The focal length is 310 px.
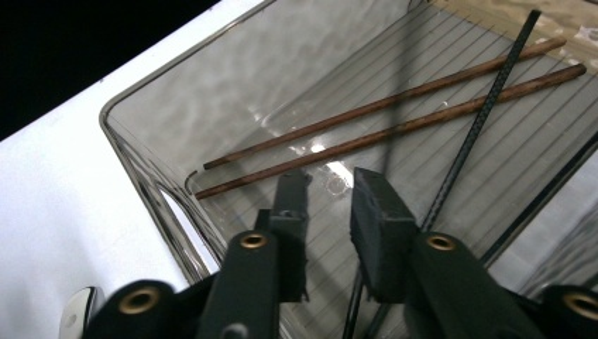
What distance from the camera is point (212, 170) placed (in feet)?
0.675

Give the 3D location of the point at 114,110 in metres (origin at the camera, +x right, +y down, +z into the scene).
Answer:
(-0.087, -0.028, 0.144)

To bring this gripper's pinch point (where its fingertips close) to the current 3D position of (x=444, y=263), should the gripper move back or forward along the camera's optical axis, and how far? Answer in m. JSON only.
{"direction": "back", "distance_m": 0.050}

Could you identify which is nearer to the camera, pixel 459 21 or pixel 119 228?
pixel 119 228

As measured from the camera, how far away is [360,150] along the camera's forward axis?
19.4cm

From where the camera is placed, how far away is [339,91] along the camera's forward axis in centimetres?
22.1

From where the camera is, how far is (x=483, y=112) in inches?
7.33

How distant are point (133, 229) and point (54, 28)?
1.280 feet

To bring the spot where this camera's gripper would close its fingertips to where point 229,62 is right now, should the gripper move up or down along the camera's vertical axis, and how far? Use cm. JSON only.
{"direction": "up", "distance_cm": 6.7}

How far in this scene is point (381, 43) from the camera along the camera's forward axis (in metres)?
0.237

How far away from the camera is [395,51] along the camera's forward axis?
230mm

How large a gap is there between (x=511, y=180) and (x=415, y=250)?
5.28 inches

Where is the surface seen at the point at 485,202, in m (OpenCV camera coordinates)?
(0.101, 0.018, 0.164)

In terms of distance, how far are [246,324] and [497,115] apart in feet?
0.655

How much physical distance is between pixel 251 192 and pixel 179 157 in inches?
1.96

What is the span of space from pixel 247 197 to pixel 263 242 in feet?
0.417

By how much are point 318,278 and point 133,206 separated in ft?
0.450

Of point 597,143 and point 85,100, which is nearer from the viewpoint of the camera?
point 597,143

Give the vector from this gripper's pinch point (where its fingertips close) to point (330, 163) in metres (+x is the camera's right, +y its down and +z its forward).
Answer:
(0.011, -0.011, 0.081)

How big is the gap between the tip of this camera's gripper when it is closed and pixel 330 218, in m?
0.069

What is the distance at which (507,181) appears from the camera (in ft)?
0.548

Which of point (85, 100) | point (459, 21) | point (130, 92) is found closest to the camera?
point (130, 92)

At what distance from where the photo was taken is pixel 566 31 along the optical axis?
0.646 ft

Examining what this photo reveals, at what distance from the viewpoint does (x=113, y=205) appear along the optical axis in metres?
0.215

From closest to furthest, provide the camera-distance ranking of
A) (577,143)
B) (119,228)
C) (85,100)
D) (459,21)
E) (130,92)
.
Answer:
1. (130,92)
2. (577,143)
3. (119,228)
4. (459,21)
5. (85,100)

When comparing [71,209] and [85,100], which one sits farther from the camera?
[85,100]

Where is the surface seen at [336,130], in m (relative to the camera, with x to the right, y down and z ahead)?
(0.025, -0.026, 0.204)
